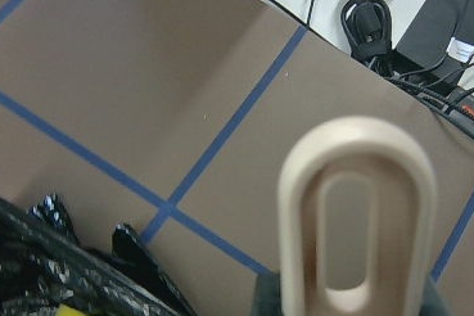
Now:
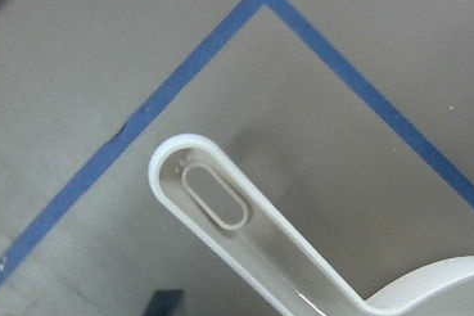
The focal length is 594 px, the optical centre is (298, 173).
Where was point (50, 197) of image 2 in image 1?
out of view
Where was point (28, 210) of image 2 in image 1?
out of view
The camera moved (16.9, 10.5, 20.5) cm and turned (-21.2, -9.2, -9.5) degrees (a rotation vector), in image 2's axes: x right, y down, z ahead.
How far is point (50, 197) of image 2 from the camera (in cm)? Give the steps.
In image 1: out of view, so can't triangulate
Depth ~ 31.6 cm
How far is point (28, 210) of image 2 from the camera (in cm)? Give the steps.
In image 1: out of view, so can't triangulate
Depth ~ 31.5 cm
